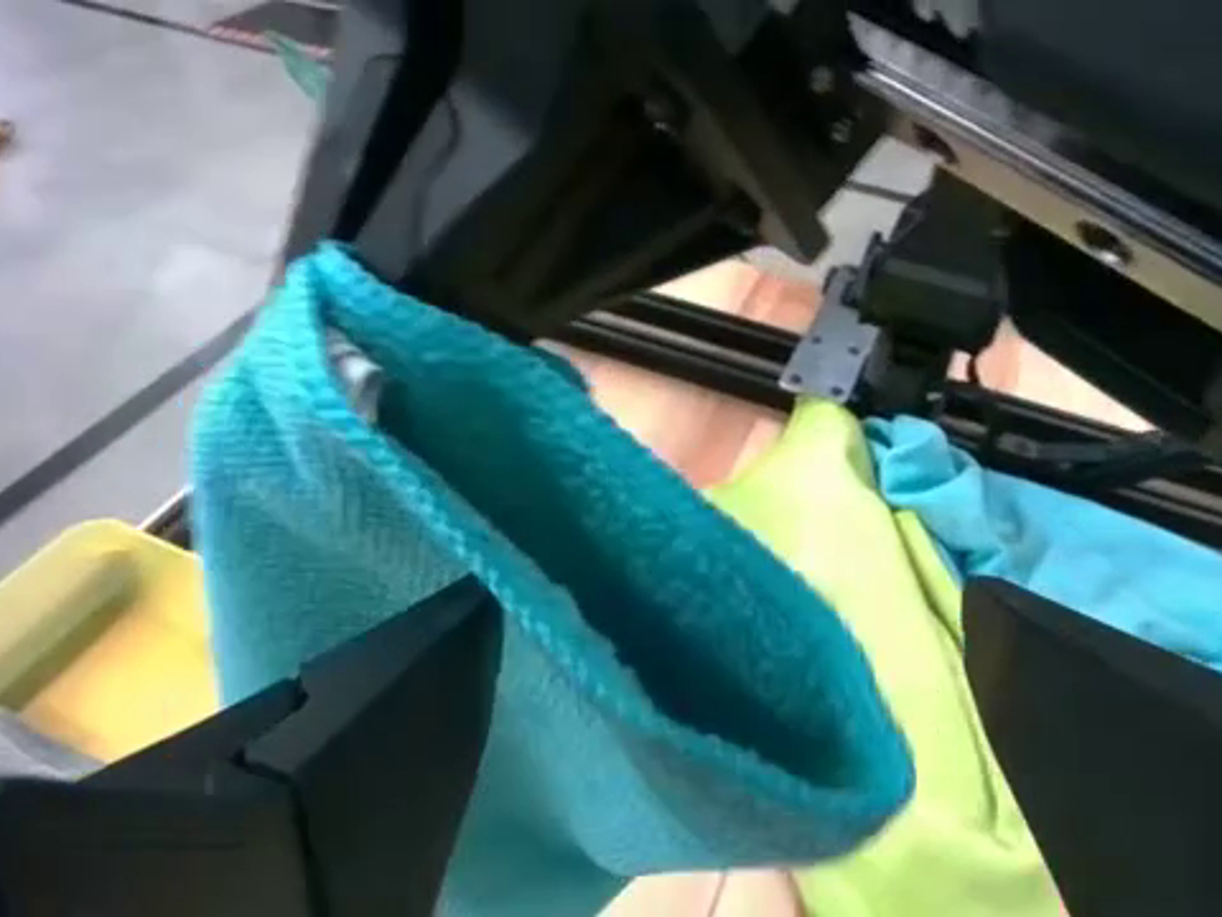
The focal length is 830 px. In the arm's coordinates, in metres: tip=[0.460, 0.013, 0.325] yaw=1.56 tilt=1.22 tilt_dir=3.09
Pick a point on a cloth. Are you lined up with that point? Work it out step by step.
Cloth: at (953, 862)
Going straight down, the gripper lands at: (735, 609)
Offset right in the picture ≈ 0.157 m
Offset up in the picture ≈ 0.101 m (measured parallel to the ground, though from here the point appears below the landing spot)
Picture right, in the arm's axes = (cos(yaw), sin(yaw)) = (cos(1.56), sin(1.56)) = (0.011, 1.000)
Picture up, in the arm's axes = (-sin(yaw), cos(yaw)) = (-1.000, 0.011)
Move = offset right * picture right + offset up * picture up = 0.157 * (0.011, 1.000) + 0.101 * (-1.000, 0.011) = (-0.099, 0.158) m
New position = tip + move = (0.460, 0.013) + (-0.099, 0.158) = (0.361, 0.171) m
Distance to move = sqrt((-0.099)^2 + 0.158^2) = 0.186 m
Lined up (within 0.02 m)? 0.186 >= 0.02, so no
